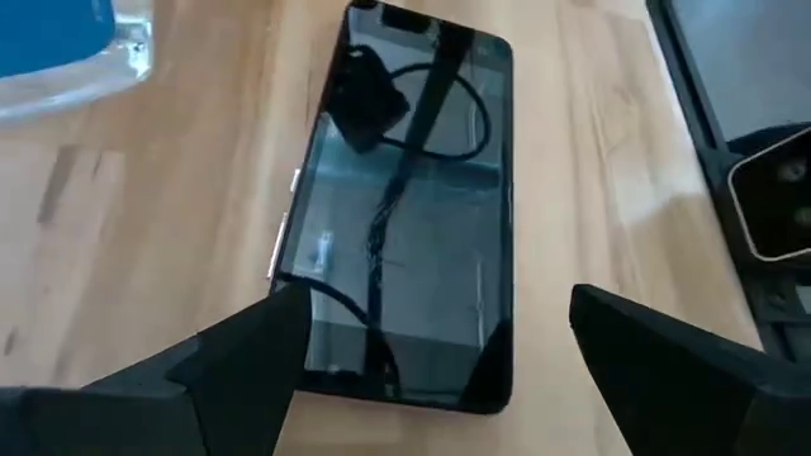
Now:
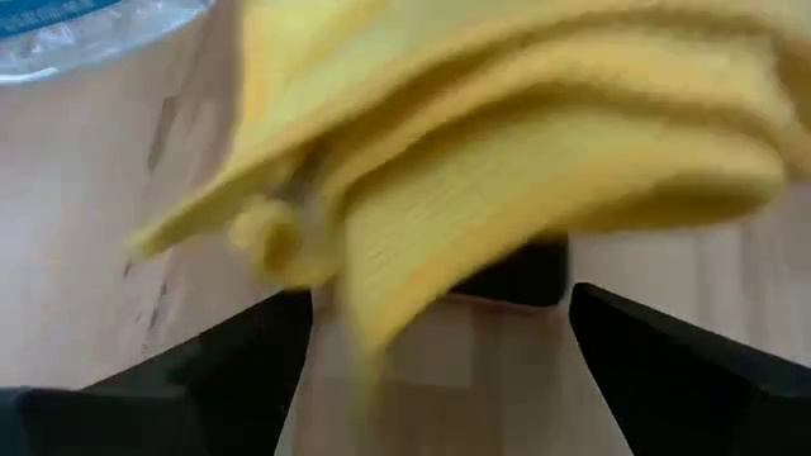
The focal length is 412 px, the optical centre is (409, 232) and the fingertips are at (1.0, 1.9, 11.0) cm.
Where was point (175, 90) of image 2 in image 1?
[72, 139]
